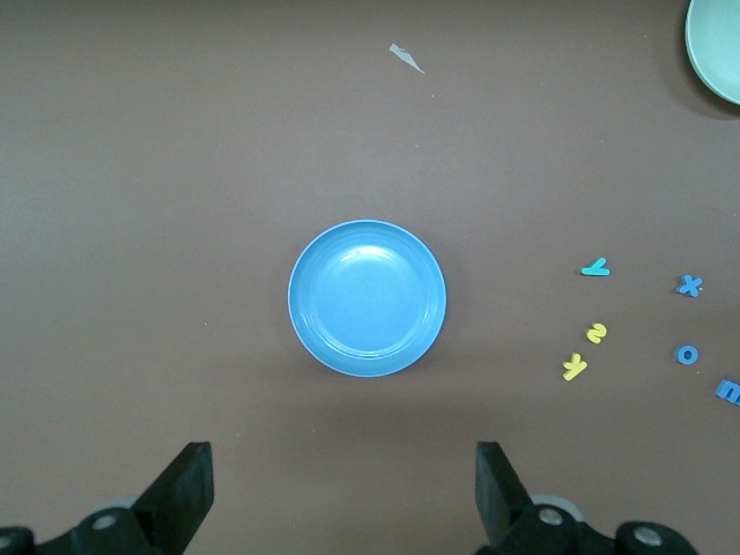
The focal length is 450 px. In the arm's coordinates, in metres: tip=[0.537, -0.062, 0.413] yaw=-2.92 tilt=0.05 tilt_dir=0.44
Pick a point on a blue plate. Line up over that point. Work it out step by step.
Blue plate: at (367, 297)
Going straight down, the gripper lands at: (382, 298)
Gap right in the image ≈ -0.020 m
Gap up in the image ≈ 0.002 m
Image right, in the arm's axes = (cos(yaw), sin(yaw)) = (cos(-2.92), sin(-2.92)) = (-0.976, -0.220)
Image up, in the arm's axes = (-sin(yaw), cos(yaw)) = (0.220, -0.976)
Move = gap right × image right + gap up × image up = -0.020 × (-0.976, -0.220) + 0.002 × (0.220, -0.976) = (0.020, 0.002) m
Target = tip + move = (0.537, -0.062) + (0.020, 0.002) = (0.557, -0.060) m
Length of the move = √(0.020² + 0.002²) = 0.02010 m
Lined up before moving (within 0.02 m)? 0.02010 ≥ 0.02, so no
